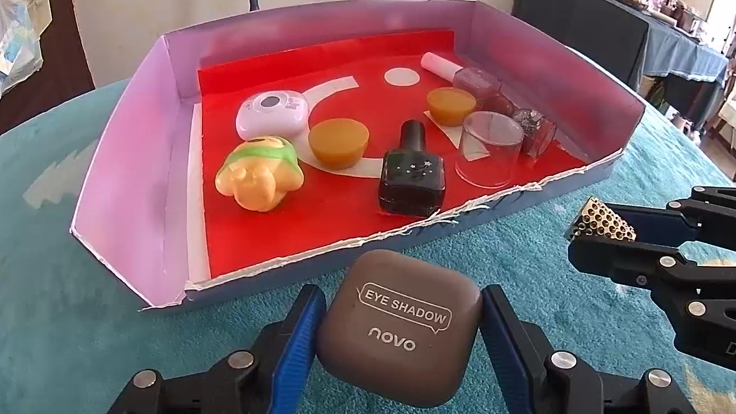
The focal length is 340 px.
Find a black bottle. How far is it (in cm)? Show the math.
Pixel: (413, 177)
Edge pixels: (383, 164), (444, 172)
Apparent span = sqrt((444 - 383)**2 + (172 - 164)**2) = 62 px
Real span ~ 3.2 cm
Distance = focal length * real span / apparent span = 340 * 3.2 / 62 = 17.5 cm
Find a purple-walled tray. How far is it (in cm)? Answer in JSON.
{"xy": [135, 222], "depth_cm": 13.0}
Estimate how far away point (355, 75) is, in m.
0.293
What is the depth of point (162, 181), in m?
0.179
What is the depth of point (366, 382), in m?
0.093
